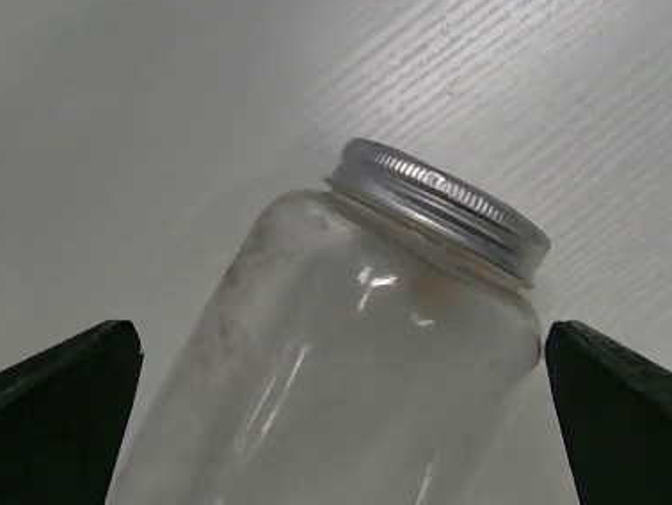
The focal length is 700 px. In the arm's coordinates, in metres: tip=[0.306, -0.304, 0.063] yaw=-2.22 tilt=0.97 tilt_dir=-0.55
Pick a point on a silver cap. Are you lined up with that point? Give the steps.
Silver cap: at (440, 208)
Going straight down, the gripper lands at: (363, 329)
Gap right in the image ≈ 0.022 m
Gap up in the image ≈ 0.026 m
Image right, in the arm's axes = (cos(yaw), sin(yaw)) = (cos(-2.22), sin(-2.22)) = (-0.605, -0.797)
Image up, in the arm's axes = (-sin(yaw), cos(yaw)) = (0.797, -0.605)
Move = gap right × image right + gap up × image up = 0.022 × (-0.605, -0.797) + 0.026 × (0.797, -0.605) = (0.007, -0.033) m
New position = tip + move = (0.306, -0.304) + (0.007, -0.033) = (0.313, -0.337) m
Distance to move = √(0.007² + (-0.033)²) = 0.034 m
Lined up (within 0.02 m)? 0.034 ≥ 0.02, so no
